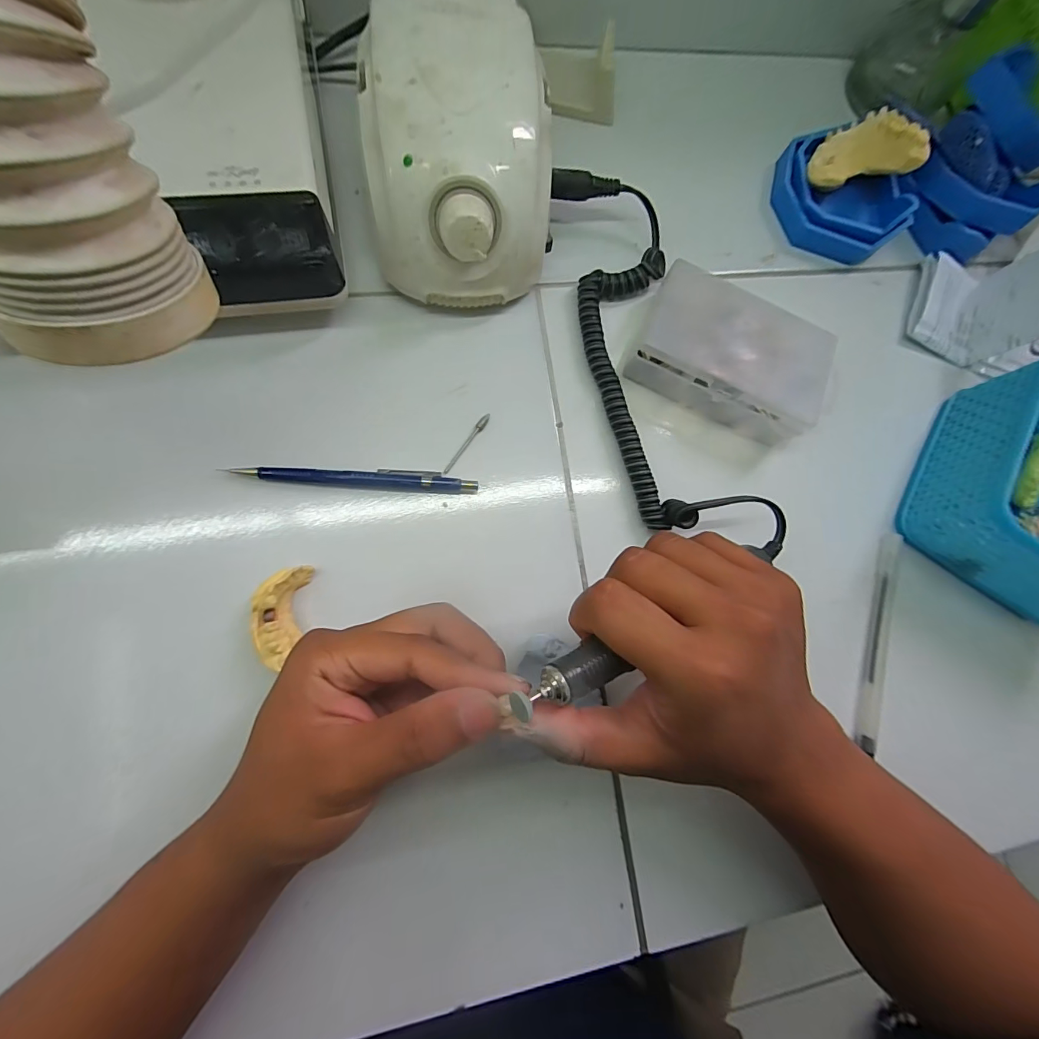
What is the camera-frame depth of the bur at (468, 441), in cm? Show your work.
Opposite edges: (489, 414), (441, 474)
Physical size parallel to the image plane ≈ 4.7 cm
Size in the image = √((489 - 441)² + (474 - 414)²) = 77 px
Focal length ≈ 440 px
Depth = focal length · physical size / size in the image = 440 · 4.7 / 77 = 26.9 cm
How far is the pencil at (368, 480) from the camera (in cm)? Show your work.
Opposite edges: (227, 472), (478, 485)
Physical size parallel to the image plane ≈ 14.6 cm
Size in the image = √((478 - 227)² + (485 - 472)²) = 251 px
Depth = focal length · physical size / size in the image = 440 · 14.6 / 251 = 25.6 cm
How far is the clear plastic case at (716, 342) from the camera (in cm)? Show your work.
Opposite edges: (643, 312), (823, 403)
Physical size parallel to the image plane ≈ 12.7 cm
Size in the image = √((823 - 643)² + (403 - 312)²) = 202 px
Depth = focal length · physical size / size in the image = 440 · 12.7 / 202 = 27.7 cm
